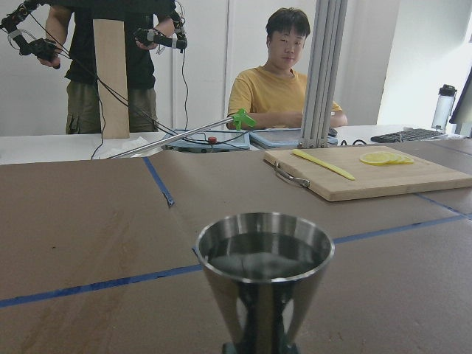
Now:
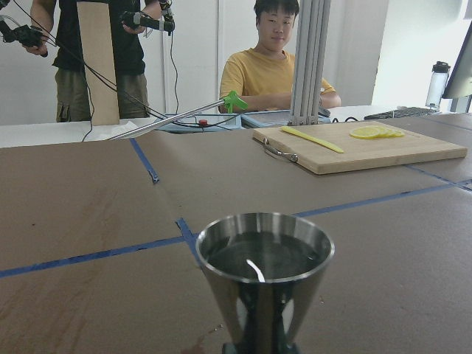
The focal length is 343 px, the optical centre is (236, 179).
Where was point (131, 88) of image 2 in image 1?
[141, 102]
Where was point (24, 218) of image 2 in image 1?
[44, 240]
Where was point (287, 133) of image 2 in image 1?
[299, 156]
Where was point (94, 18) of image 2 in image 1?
[110, 34]
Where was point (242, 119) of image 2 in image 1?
[250, 136]
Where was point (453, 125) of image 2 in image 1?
[460, 152]
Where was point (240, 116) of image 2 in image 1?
[249, 134]
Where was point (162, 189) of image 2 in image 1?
[178, 213]
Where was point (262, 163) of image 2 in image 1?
[274, 187]
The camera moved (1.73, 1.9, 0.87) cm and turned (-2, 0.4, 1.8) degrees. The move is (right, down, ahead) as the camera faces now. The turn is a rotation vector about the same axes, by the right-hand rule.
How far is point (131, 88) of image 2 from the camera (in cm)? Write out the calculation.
Same point in image 1: (141, 102)
Lens distortion: small
Corrected for the turn = (141, 102) rotated by (2, -0.4, -1.8) degrees = (135, 92)
Shift in x = 135 - 131 = 4 px, too small to triangulate
Depth by eye ≈ 154.1 cm
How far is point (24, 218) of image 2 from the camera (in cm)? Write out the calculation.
Same point in image 1: (44, 240)
Lens distortion: small
Corrected for the turn = (44, 240) rotated by (2, -0.4, -1.8) degrees = (44, 234)
Shift in x = 44 - 24 = 20 px
Pixels from centre = 44 - 236 = -192 px
Depth = (focal length × move right - pixels from centre × move ahead) / shift = (343 × 1.73 - (-192) × 0.87) / 20 = (593.39 - (-167.04)) / 20 = 760.43 / 20 = 38.0 cm
